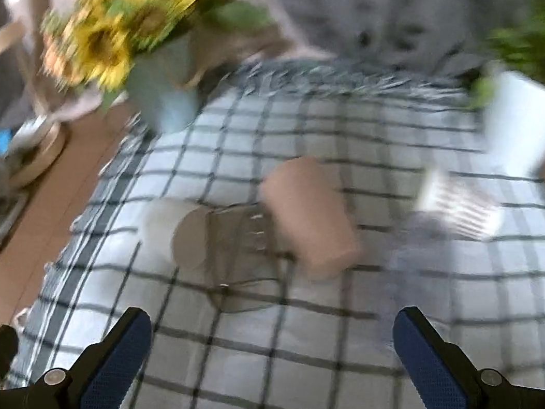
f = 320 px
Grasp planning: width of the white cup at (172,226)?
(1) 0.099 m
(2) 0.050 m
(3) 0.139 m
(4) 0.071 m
4
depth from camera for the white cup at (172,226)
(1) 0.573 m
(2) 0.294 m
2
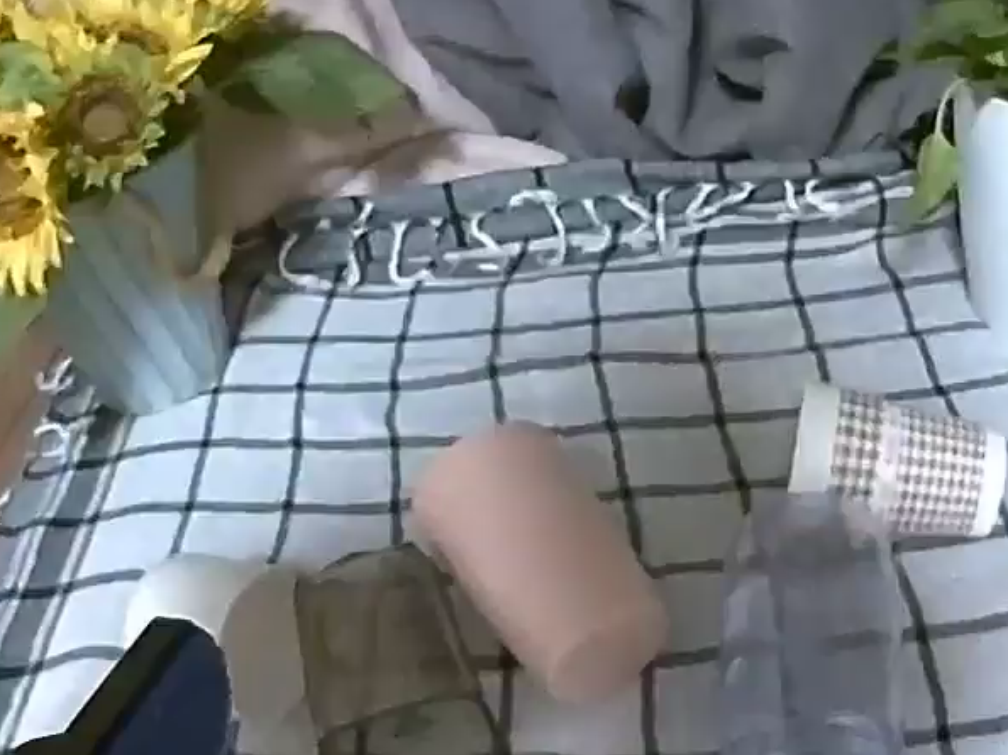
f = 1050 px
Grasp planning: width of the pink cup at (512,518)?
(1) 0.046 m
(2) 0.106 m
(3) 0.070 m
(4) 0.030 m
3
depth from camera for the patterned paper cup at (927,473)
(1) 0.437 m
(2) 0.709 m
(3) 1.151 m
1
